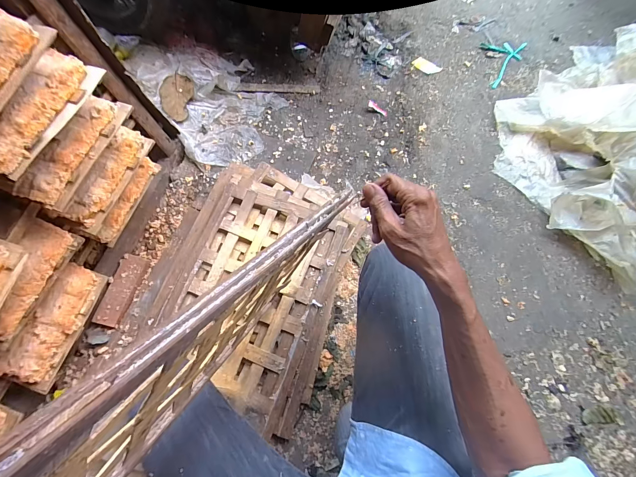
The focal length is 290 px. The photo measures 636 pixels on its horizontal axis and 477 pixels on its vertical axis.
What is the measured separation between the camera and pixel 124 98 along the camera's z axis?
59.8 cm

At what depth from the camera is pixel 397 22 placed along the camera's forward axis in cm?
111.2

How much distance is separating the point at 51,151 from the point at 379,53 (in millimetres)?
1006

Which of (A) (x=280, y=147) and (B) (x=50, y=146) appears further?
(A) (x=280, y=147)

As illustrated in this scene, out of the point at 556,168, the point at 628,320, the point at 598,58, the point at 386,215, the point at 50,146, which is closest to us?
the point at 386,215

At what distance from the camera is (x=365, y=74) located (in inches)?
39.67

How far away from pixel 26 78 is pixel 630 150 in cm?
141.6

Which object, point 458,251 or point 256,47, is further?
point 256,47

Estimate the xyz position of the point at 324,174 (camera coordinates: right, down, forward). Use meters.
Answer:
(0.021, -0.192, 0.872)

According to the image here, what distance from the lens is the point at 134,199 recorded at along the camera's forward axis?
657 mm

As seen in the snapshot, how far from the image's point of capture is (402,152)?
92.1cm

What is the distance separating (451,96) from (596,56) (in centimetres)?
56.4

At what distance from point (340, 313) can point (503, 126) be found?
812 millimetres

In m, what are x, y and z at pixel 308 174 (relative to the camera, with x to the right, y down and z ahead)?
(-0.028, -0.189, 0.861)

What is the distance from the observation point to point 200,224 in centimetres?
71.8

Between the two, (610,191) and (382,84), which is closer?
(610,191)

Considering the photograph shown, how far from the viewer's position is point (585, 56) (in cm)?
106.5

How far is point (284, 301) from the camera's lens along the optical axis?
670 mm

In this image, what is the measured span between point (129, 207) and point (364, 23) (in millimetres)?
1036

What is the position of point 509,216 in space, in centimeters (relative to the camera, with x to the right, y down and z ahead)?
(55.9, -6.5, 85.7)

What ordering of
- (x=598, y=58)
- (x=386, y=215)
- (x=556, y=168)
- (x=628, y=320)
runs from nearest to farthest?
(x=386, y=215) < (x=628, y=320) < (x=556, y=168) < (x=598, y=58)

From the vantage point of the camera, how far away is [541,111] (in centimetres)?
91.6

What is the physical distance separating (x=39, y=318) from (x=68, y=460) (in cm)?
56.7
